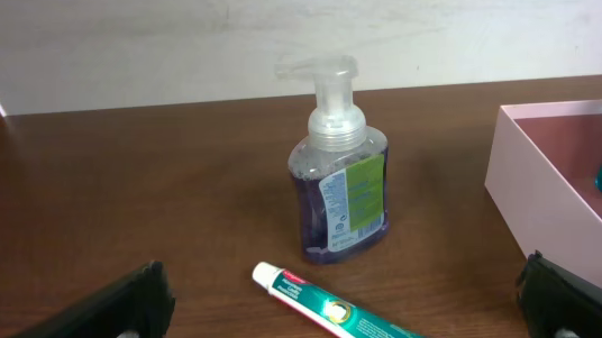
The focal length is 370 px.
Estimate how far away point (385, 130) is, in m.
0.50
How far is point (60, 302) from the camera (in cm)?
28.8
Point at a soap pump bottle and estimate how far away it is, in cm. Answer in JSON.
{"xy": [339, 156], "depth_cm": 25.5}
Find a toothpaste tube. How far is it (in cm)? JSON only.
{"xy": [362, 329], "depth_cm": 24.0}
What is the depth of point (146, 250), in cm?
33.0
